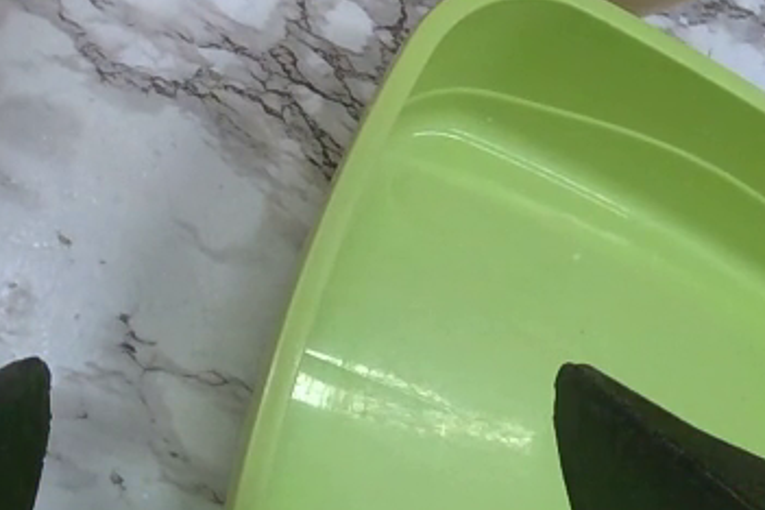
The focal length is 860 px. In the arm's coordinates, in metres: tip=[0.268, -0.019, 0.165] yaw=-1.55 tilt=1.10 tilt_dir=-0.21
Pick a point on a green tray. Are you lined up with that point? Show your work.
Green tray: pixel (561, 192)
Where the gripper would land, going straight down: (129, 403)
Error right in the image ~ 0.182 m
Error up in the image ~ 0.093 m
Image right, in the arm's axes = (cos(yaw), sin(yaw)) = (cos(-1.55), sin(-1.55)) = (0.021, -1.000)
Image up, in the arm's axes = (-sin(yaw), cos(yaw)) = (1.000, 0.021)
Move = error right * image right + error up * image up = 0.182 * (0.021, -1.000) + 0.093 * (1.000, 0.021) = (0.097, -0.180) m
Goal = tip + move = (0.268, -0.019) + (0.097, -0.180) = (0.365, -0.199) m
Length of the move = sqrt(0.097**2 + (-0.180)**2) = 0.204 m
Lined up (within 0.02 m)? 0.204 >= 0.02, so no
